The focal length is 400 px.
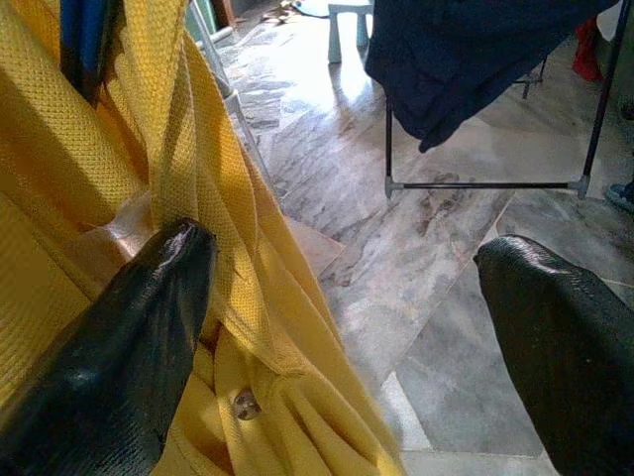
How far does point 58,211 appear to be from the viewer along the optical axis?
0.302 feet

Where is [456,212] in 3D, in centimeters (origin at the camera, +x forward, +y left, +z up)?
(114.0, -39.4, 5.8)

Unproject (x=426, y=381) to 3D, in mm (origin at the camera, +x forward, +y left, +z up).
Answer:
(855, -232, -317)

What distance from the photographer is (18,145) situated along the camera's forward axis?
83 millimetres

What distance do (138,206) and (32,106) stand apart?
28mm

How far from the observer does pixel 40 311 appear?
0.08 m

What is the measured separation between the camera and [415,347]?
2.967 feet

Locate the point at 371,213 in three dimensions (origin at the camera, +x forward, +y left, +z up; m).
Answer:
(1.180, -0.159, 0.057)

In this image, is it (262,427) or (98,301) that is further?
(262,427)

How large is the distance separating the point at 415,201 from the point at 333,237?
273 mm

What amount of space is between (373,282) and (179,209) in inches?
37.66

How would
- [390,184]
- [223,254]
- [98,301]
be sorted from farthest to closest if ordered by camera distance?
[390,184]
[223,254]
[98,301]

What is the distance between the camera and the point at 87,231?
0.10m

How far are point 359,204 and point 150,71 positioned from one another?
114.2cm

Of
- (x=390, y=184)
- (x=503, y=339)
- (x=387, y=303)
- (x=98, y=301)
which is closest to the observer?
(x=98, y=301)

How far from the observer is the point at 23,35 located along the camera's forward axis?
0.08 meters

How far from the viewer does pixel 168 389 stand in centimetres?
7.0

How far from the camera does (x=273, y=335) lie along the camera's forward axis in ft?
0.42

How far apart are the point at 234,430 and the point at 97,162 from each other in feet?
0.29

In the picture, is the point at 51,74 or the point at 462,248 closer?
the point at 51,74

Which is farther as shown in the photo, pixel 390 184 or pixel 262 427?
pixel 390 184

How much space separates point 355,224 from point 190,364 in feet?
3.57

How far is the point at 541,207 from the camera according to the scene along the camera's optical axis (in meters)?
1.11
